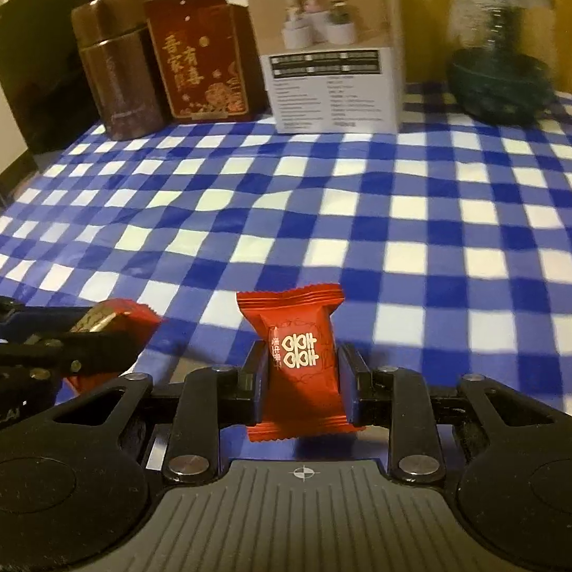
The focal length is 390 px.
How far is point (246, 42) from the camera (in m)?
0.396
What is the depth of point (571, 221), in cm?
25.5
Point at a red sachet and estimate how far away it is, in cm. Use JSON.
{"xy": [302, 402], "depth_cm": 13.0}
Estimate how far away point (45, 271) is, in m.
0.297
